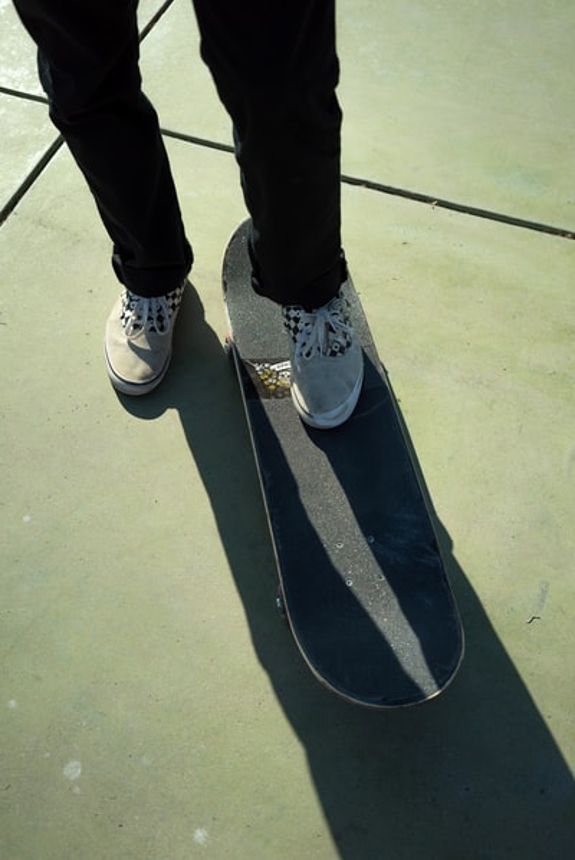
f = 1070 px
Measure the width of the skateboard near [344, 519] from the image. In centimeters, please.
Roughly 19.4 cm.
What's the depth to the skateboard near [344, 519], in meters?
1.339 m, roughly.
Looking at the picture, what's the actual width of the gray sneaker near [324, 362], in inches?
About 3.7 in across.
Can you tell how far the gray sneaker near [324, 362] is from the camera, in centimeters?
About 142.5 cm.
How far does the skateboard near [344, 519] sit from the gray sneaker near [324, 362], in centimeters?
That's roughly 22.0 cm.
